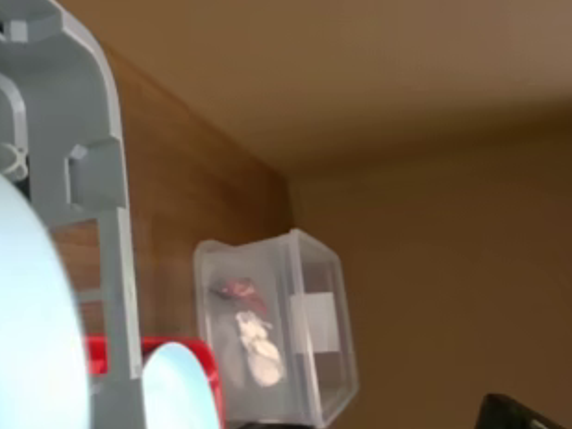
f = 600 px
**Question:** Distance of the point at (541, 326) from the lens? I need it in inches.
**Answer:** 40.8 inches.

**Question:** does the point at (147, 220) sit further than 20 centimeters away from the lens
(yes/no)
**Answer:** Yes.

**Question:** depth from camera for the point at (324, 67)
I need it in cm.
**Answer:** It's 61.2 centimeters away.

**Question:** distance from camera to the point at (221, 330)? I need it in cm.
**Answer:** It's 57.1 centimeters away.

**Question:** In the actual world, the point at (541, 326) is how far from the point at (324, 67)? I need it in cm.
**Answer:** Roughly 65.0 centimeters in a straight line.

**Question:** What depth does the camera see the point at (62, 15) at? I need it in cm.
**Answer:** It's about 20.7 centimeters away.

